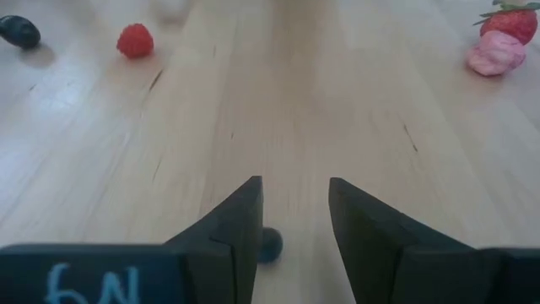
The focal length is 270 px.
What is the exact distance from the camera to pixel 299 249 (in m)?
0.12

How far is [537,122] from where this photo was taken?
0.16 m

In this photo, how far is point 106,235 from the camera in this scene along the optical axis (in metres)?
0.12

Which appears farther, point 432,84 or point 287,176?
point 432,84

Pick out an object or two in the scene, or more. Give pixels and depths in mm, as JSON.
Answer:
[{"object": "raspberry", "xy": [134, 40], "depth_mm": 209}, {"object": "small dark berry", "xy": [270, 245], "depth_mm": 116}]

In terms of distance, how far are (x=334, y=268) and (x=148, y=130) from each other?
129 mm

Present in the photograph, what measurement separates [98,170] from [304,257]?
0.384ft

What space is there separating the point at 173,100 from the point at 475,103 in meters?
0.20

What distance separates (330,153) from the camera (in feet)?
0.50

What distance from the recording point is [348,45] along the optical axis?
22.4 centimetres

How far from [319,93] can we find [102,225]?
0.478 ft

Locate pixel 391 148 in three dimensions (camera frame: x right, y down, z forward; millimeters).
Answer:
(69, -2, 153)

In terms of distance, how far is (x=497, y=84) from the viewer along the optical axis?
0.616 ft

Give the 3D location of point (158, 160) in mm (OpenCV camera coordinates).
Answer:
(-61, 5, 151)

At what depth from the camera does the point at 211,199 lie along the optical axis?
0.441 ft

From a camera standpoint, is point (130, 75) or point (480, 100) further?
point (130, 75)

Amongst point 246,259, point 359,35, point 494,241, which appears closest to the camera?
point 246,259

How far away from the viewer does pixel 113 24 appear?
255mm
